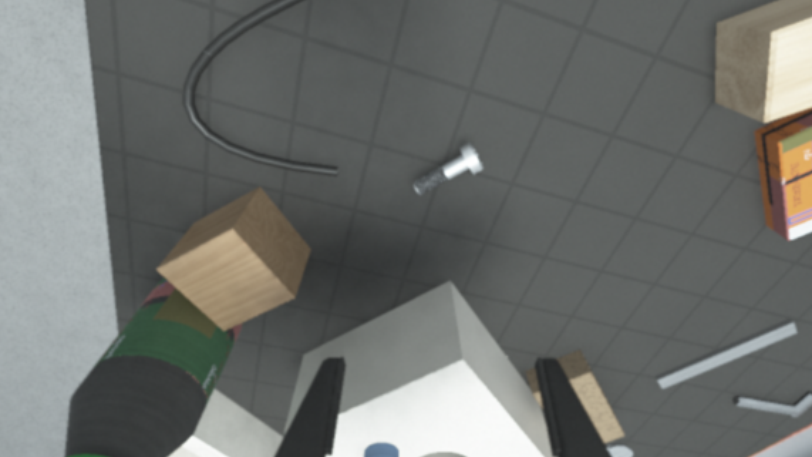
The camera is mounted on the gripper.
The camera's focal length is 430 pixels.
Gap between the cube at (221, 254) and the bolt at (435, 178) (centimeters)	7.3
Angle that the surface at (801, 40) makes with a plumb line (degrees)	90
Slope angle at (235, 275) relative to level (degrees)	0
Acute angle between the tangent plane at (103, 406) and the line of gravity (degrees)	26
